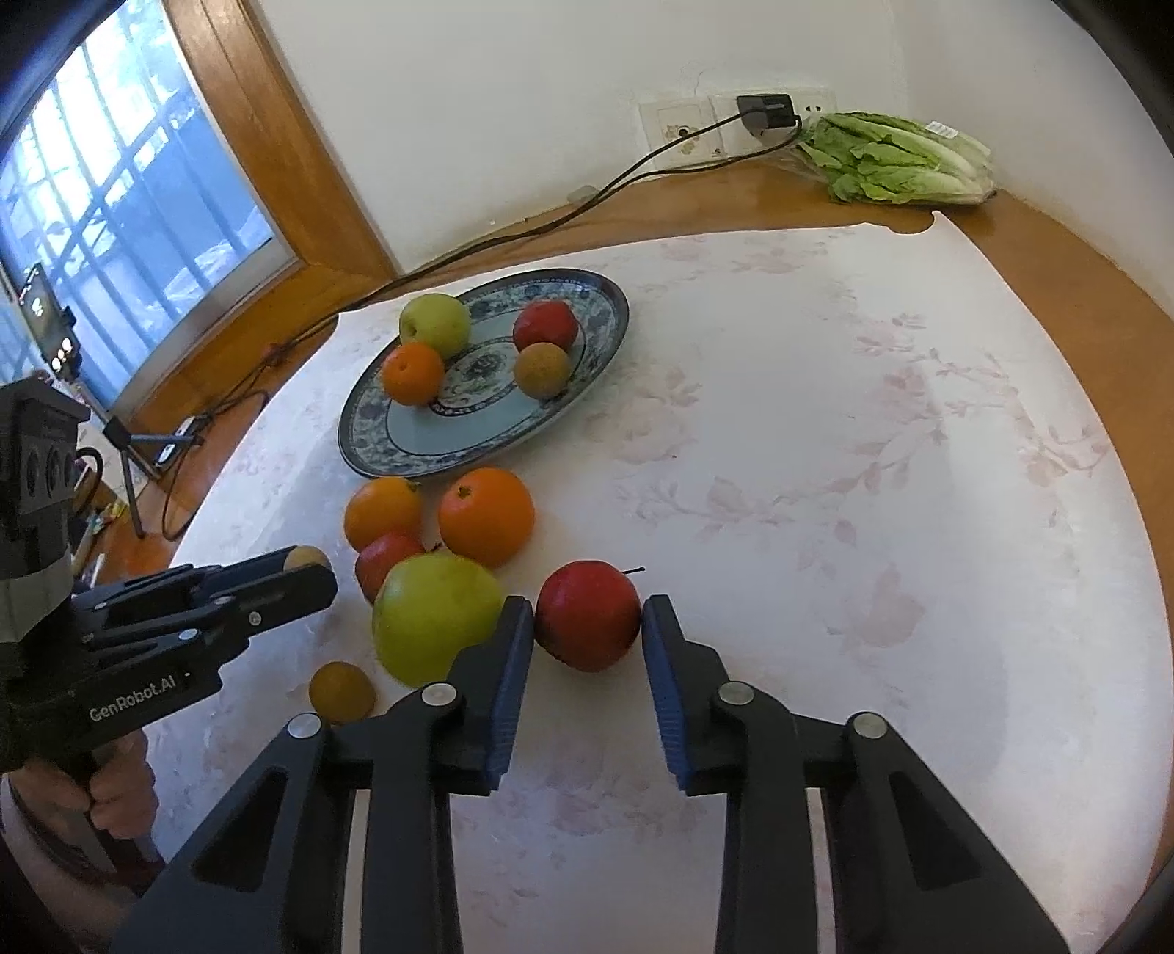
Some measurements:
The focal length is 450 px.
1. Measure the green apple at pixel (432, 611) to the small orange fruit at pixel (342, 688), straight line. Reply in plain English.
Roughly 58 mm.
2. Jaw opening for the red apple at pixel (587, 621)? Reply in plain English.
My estimate is 29 mm.
